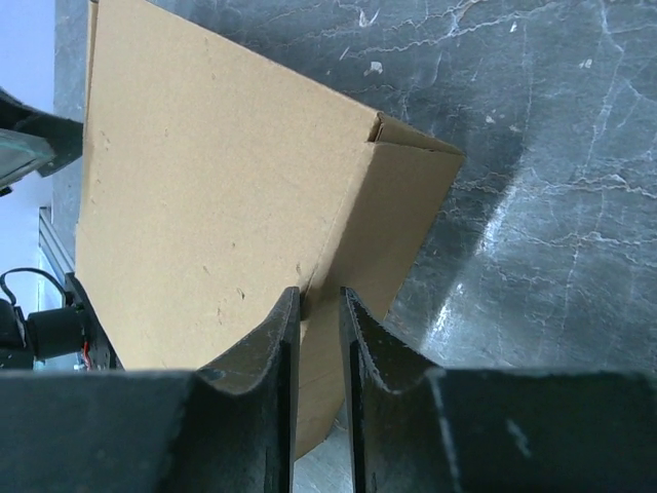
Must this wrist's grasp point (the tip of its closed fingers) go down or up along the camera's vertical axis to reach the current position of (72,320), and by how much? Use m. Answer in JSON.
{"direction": "down", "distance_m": 0.078}

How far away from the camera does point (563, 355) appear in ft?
0.47

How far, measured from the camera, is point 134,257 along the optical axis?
25.5 centimetres

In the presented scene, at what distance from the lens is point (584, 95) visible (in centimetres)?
13.4

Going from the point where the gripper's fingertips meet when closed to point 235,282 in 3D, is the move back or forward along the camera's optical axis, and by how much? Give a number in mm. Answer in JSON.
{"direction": "forward", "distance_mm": 28}

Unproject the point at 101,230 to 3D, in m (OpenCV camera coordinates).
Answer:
(-0.168, -0.012, 0.296)

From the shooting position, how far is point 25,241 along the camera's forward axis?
73.7 centimetres

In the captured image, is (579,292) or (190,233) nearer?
(579,292)

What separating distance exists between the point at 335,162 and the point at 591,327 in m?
0.10

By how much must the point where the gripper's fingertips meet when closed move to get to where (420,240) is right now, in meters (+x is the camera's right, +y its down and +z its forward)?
(0.044, -0.021, 0.029)

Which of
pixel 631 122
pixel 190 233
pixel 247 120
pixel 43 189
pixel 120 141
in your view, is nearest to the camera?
pixel 631 122

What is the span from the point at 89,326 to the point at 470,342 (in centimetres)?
51.9

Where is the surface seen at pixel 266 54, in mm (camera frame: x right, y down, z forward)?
(-37, -118, 246)

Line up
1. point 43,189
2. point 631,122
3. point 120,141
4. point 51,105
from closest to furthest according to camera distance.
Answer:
1. point 631,122
2. point 120,141
3. point 51,105
4. point 43,189

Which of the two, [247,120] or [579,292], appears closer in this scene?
[579,292]

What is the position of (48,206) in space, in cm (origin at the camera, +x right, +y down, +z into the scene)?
(-51.4, -7.4, 73.4)

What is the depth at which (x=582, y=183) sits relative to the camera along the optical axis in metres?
0.14

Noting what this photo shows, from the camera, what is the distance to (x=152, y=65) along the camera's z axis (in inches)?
8.49

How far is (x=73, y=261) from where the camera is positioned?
59.3 centimetres

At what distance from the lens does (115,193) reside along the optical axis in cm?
26.9

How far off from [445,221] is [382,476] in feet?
0.41

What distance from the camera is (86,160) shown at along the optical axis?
12.04 inches

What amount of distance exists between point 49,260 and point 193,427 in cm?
81.2

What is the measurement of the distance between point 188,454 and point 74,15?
2.110 ft

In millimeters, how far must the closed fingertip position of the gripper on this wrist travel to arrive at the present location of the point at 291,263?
16

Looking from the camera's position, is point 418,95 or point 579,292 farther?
point 418,95

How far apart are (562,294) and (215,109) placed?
0.16 metres
